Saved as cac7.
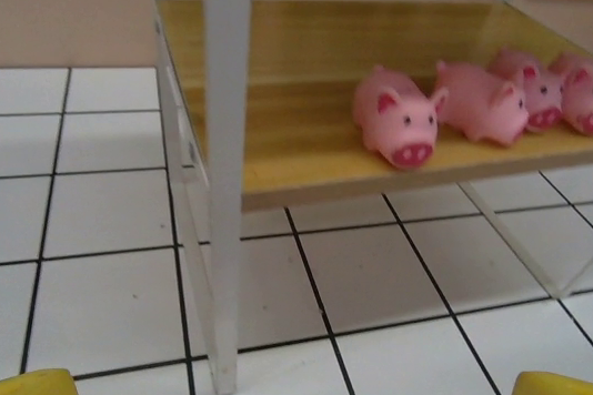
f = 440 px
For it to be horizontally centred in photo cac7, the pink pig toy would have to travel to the left.
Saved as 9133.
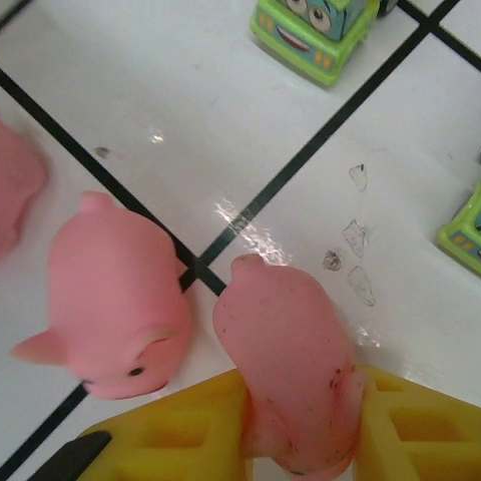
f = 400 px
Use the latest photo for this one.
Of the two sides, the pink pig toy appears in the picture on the left.
